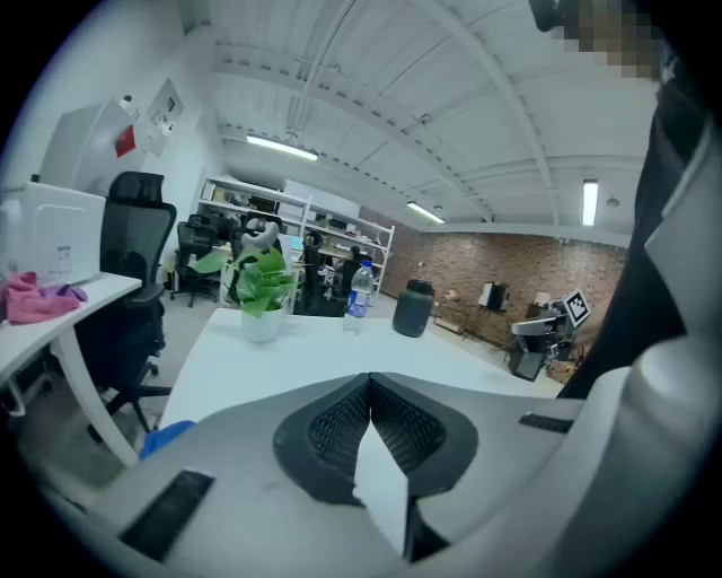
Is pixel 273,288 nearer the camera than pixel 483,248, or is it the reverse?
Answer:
pixel 273,288
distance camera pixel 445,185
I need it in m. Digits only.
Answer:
3.00
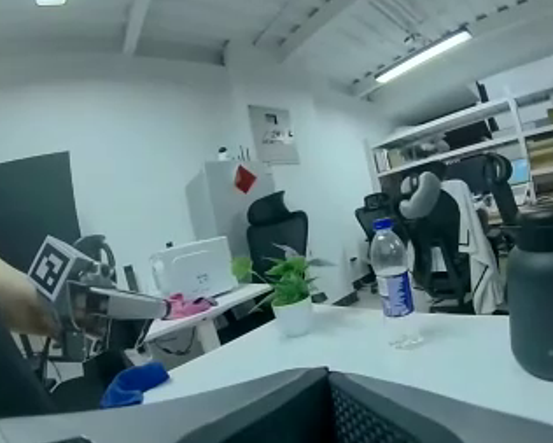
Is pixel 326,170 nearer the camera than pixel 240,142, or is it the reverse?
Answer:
pixel 240,142
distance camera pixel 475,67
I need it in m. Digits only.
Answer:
2.56
